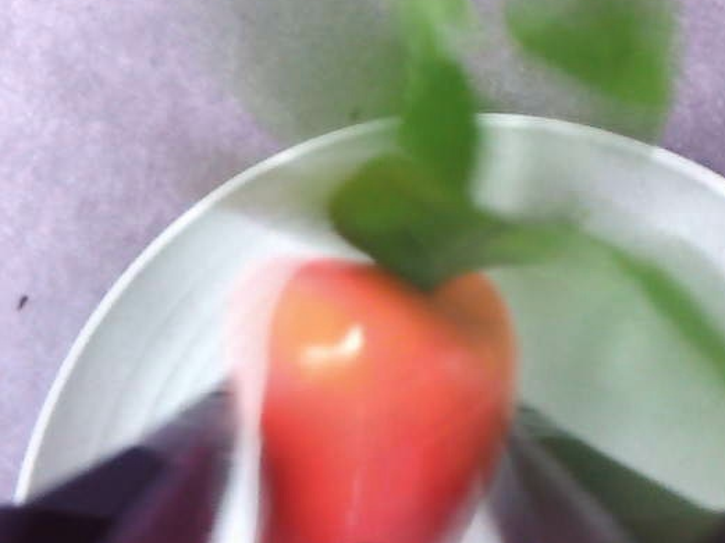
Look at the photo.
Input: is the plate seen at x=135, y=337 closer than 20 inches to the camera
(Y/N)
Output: Y.
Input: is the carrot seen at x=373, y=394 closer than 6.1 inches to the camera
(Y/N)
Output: Y.
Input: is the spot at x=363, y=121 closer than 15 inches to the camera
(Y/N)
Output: Y.
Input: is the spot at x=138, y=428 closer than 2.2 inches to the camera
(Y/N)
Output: N.
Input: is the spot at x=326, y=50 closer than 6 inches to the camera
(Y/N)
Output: N.
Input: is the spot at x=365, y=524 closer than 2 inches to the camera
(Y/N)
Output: N.
